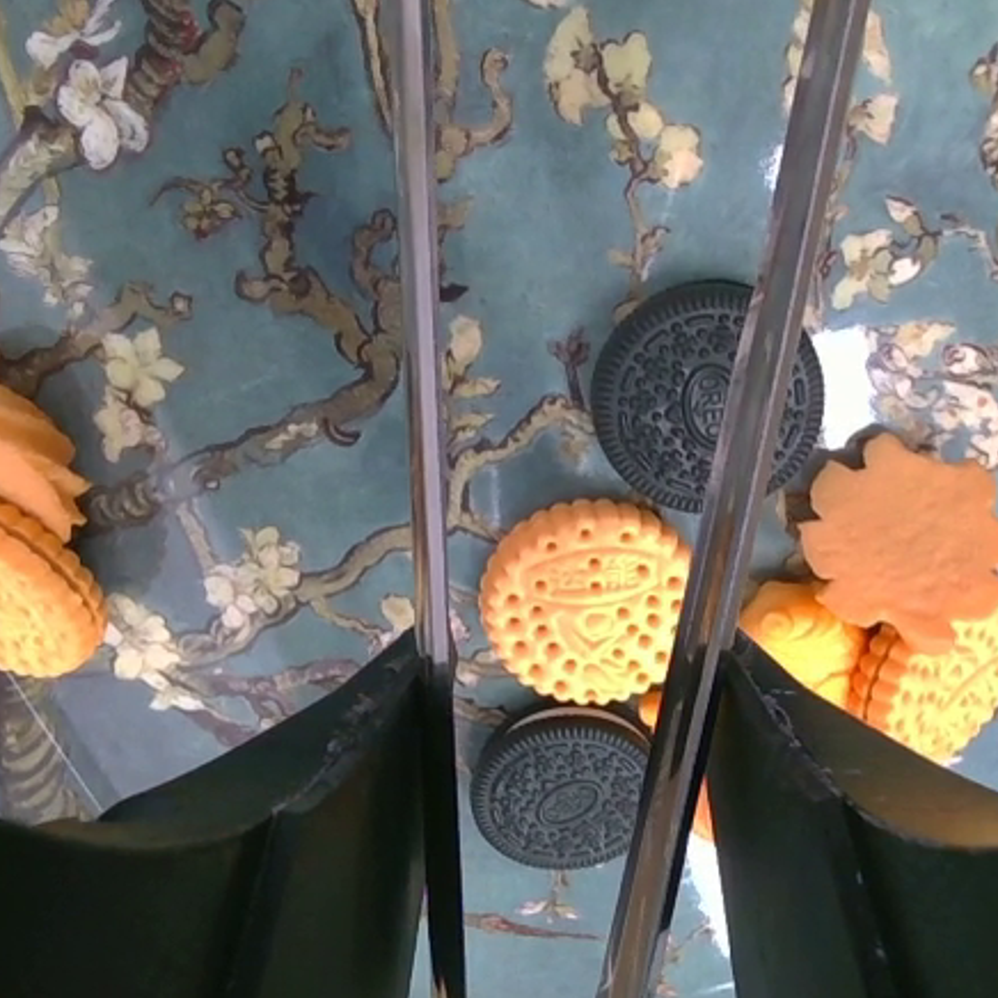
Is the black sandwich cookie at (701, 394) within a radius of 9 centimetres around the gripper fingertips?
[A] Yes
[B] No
A
